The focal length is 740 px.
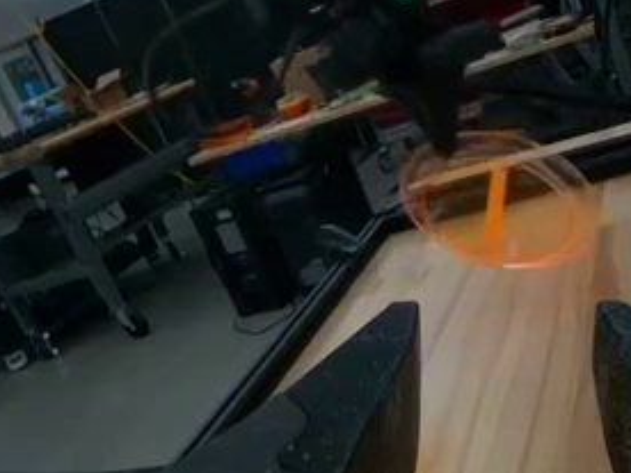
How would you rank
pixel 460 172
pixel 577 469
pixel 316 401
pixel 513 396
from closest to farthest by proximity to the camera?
pixel 316 401 < pixel 577 469 < pixel 513 396 < pixel 460 172

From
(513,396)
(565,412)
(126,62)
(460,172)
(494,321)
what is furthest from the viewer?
(126,62)

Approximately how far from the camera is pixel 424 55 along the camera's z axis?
520mm

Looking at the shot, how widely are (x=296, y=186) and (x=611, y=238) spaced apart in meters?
2.736

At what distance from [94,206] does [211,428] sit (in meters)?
3.325

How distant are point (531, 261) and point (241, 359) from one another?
251.0 cm

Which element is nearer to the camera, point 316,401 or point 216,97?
point 316,401

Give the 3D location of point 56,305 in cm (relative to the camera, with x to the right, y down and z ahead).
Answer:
(-130.0, 34.7, 410.6)

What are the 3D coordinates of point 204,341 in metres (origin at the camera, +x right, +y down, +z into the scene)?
(-0.468, 0.459, 3.410)

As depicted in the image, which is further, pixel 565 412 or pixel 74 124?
pixel 74 124

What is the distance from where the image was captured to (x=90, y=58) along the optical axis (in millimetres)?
4753

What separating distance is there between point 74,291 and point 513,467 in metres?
4.003

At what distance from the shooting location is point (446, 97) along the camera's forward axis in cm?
57.7

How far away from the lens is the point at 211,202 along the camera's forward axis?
11.327ft

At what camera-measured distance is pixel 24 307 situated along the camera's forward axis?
388.8 centimetres

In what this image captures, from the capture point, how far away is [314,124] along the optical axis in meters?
3.249

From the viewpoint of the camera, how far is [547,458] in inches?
14.99

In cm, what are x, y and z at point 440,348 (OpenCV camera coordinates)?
(9.3, 8.3, 54.5)

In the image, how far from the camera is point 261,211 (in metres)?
3.329

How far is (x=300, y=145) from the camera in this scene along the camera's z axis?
11.310 ft

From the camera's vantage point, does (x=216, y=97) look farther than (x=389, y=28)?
Yes

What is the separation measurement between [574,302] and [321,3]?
289 millimetres

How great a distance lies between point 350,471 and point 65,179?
3.999 meters
